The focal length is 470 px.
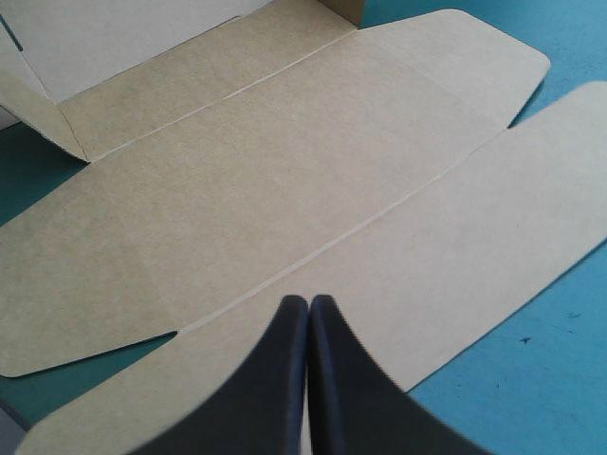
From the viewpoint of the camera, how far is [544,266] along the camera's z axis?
0.29 metres

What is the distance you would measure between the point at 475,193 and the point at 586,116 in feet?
0.42

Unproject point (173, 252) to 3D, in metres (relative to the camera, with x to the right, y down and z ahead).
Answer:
(-0.086, 0.032, 0.313)

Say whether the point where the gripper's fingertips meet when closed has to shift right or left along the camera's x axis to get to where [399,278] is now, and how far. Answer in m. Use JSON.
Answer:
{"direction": "right", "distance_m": 0.059}

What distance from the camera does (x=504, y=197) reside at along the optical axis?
327mm

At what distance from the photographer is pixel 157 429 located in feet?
0.80

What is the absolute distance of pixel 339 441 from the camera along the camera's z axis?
62mm

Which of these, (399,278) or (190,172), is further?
(190,172)

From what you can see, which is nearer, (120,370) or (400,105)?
(120,370)

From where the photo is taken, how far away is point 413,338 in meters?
0.27

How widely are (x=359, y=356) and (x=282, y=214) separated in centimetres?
24.3

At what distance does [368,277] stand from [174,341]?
0.400 feet

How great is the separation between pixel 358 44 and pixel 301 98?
9.8cm

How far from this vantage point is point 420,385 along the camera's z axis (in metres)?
0.25

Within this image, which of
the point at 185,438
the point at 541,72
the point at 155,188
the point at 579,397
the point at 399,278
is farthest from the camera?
the point at 541,72

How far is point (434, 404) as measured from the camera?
9.61 inches

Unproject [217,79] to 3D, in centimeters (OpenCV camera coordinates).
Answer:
(-7.9, -11.8, 43.8)

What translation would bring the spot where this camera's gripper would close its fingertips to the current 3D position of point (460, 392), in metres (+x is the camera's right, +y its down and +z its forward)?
(0.081, 0.066, 0.124)

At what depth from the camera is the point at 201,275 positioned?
30.1 cm

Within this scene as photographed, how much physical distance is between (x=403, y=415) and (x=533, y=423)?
0.21m

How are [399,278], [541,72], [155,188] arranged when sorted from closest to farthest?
[399,278] → [155,188] → [541,72]

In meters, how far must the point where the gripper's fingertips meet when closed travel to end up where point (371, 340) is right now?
0.16

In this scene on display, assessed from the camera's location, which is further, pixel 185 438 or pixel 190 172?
pixel 190 172

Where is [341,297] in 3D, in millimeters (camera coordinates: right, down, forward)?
(24, 56, 285)

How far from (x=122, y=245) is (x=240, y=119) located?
0.474 ft

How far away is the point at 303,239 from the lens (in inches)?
12.38

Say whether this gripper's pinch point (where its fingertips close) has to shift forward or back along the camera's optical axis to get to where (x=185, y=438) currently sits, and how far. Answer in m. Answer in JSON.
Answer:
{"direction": "back", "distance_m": 0.061}
